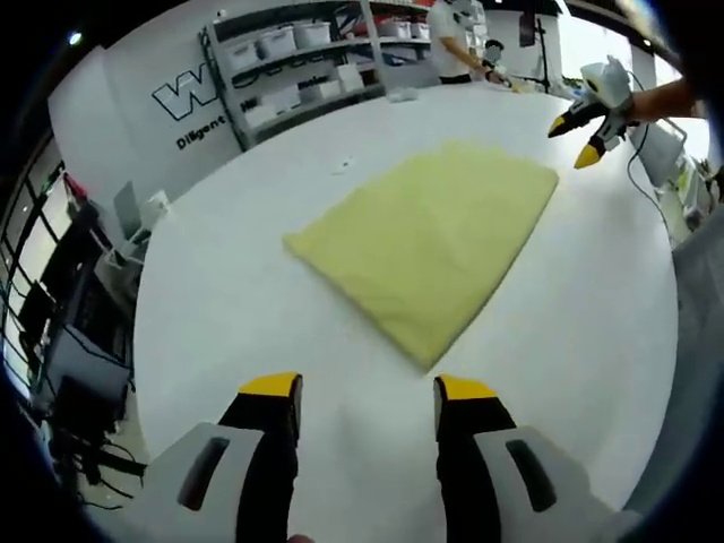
Q1. Tell me how far into the scene point (x=182, y=145) sits, measured from the camera. Measure in inches. Answer in JSON.
A1. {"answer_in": 61.3}

Q2. What depth does the camera see the pale yellow garment at (x=430, y=243) at (inches)? Answer in JSON.
A2. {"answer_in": 9.0}

Q3. Could you work out the distance between the pale yellow garment at (x=430, y=243) and the round white table at (x=226, y=306) (inches)? Answer in JSON.
A3. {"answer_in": 9.1}

Q4. What depth does the camera see the round white table at (x=226, y=306) at (inches)? Answer in JSON.
A4. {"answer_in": 9.4}

Q5. Estimate the camera's range to point (x=427, y=129). Measure in inches. Answer in JSON.
A5. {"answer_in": 19.1}

Q6. So how far is point (x=381, y=244) from point (x=182, y=145) (inches)? Answer in JSON.
A6. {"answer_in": 98.6}

Q7. What's the spatial distance between point (x=427, y=129) and point (x=462, y=371) (inches)? Answer in JSON.
A7. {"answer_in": 20.9}

